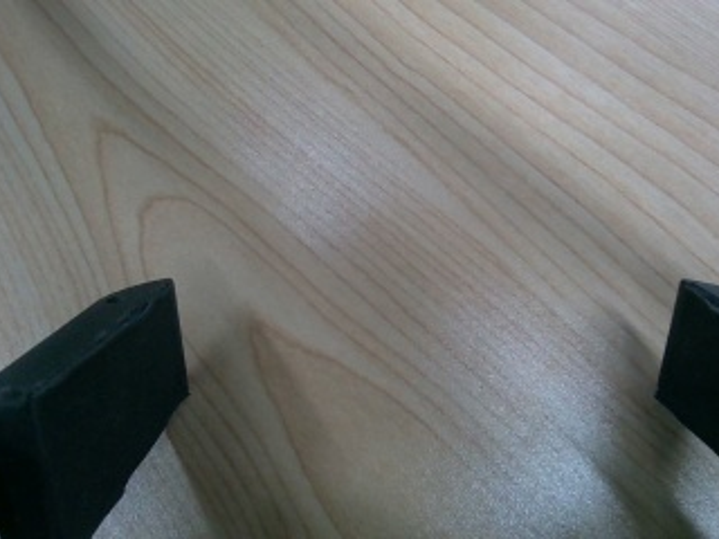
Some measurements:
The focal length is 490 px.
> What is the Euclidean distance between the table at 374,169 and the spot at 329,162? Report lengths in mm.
Approximately 11 mm.
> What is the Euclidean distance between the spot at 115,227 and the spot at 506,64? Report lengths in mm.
Approximately 111 mm.
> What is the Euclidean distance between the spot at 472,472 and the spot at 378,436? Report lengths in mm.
Approximately 18 mm.
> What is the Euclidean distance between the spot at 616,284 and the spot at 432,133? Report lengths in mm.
Approximately 57 mm.
